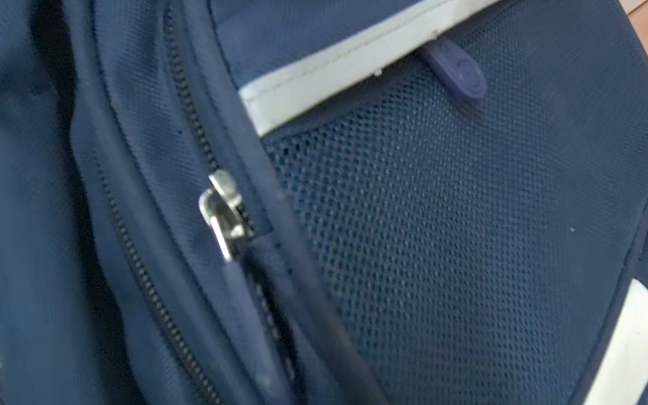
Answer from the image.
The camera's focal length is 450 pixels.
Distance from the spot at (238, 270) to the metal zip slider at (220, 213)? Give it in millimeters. 11 millimeters
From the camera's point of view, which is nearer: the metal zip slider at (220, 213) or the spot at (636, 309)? The metal zip slider at (220, 213)
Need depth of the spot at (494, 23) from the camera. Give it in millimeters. 149 millimeters
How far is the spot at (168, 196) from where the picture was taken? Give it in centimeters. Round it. 9 centimeters
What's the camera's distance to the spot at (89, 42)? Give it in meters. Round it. 0.09 meters
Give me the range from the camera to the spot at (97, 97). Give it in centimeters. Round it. 9 centimeters
